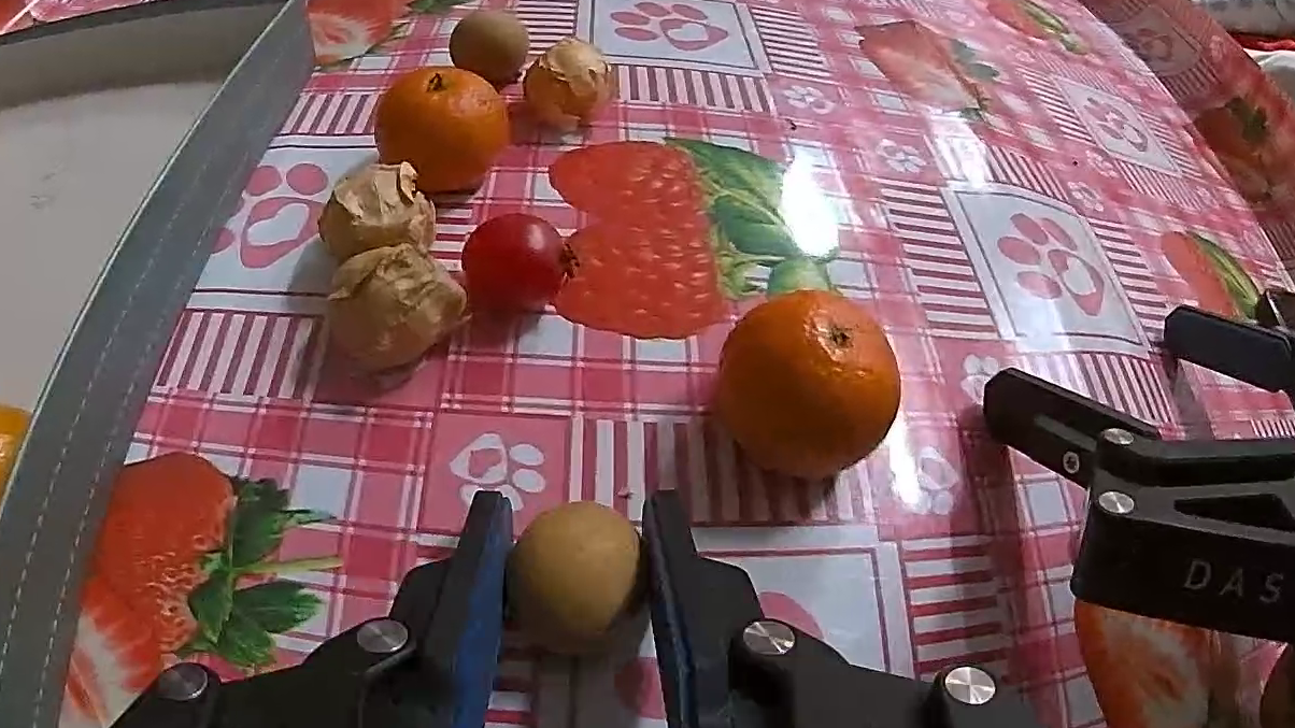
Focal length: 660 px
Q1. With a depth crop keeping only points farther than some threshold, which of the small round brown fruit @ (574, 580) or the red tomato @ (513, 262) could be kept while the other is removed?
A1. the red tomato

Q2. If the photo were a map with north at the top, would the small round brown fruit @ (574, 580) be north of the red tomato @ (513, 262)?
A2. no

Q3. If a depth cutoff kept only the closer of the red tomato @ (513, 262) and the small round brown fruit @ (574, 580), would the red tomato @ (513, 262) be cut out?
A3. yes

